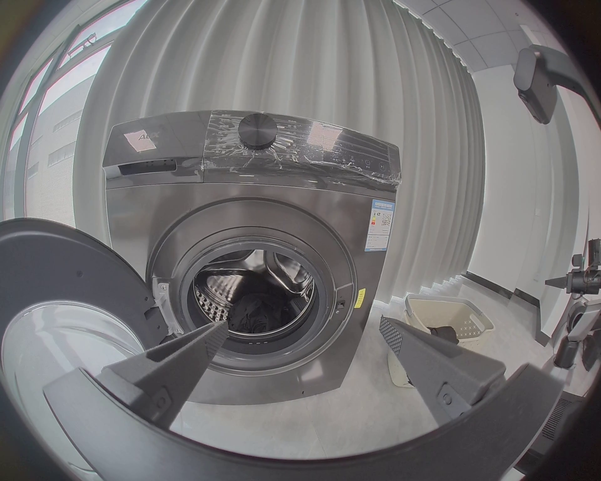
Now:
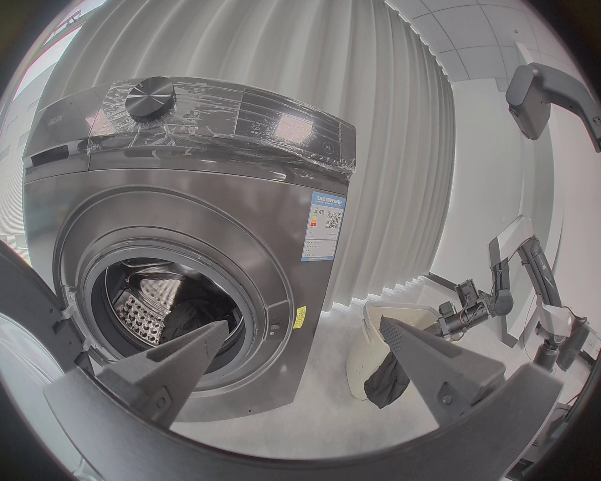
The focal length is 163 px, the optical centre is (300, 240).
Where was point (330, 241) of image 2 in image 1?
[384, 236]
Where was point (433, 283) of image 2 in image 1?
[470, 282]
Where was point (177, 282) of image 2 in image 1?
[238, 277]
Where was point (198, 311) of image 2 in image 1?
[262, 301]
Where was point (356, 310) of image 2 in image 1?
[395, 306]
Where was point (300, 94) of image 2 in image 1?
[338, 108]
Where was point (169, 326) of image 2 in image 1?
[237, 315]
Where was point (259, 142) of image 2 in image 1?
[339, 167]
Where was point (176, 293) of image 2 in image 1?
[236, 288]
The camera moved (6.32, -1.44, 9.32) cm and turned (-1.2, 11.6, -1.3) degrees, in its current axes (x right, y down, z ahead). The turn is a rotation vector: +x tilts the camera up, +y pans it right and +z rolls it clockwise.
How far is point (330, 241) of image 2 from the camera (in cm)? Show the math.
Same point in image 1: (384, 236)
Lens distortion: too large to triangulate
Depth by eye ≈ 27.0 cm
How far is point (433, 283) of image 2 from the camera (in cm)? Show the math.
Same point in image 1: (470, 282)
Lens distortion: too large to triangulate
Depth by eye ≈ 175.3 cm
